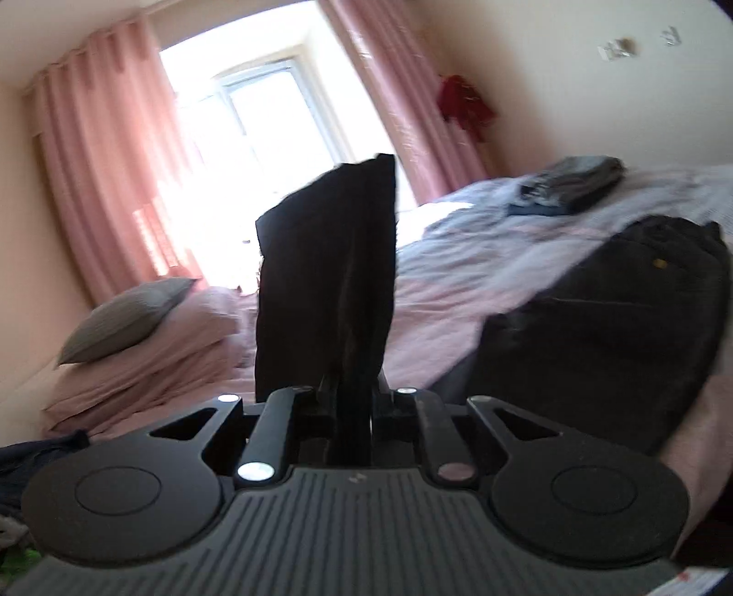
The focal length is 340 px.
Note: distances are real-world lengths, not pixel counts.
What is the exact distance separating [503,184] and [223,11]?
7.447ft

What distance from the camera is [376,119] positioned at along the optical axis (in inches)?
82.63

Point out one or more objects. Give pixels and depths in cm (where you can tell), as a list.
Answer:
- pants (327, 284)
- grey cushion (124, 321): 73.3 cm

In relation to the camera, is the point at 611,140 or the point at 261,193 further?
the point at 261,193

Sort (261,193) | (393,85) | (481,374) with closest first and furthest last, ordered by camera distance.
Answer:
(481,374), (393,85), (261,193)

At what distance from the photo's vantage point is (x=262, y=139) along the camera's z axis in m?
2.522

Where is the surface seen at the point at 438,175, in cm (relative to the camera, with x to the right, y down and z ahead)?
(52.4, -74.7, 209.0)

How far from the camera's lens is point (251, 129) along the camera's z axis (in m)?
2.485

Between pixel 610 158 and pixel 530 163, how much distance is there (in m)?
1.522

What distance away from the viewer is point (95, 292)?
1.629 metres

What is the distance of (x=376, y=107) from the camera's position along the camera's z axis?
203.9 centimetres

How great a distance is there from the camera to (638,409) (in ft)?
0.608

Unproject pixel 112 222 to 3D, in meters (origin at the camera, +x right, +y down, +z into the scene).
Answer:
(-1.406, -0.395, 1.572)

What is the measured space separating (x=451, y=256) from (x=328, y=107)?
2420 millimetres

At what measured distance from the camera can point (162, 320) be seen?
2.677 ft

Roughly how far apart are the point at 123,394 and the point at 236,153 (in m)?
2.205

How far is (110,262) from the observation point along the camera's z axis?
1637mm

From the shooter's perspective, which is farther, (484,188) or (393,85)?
(393,85)
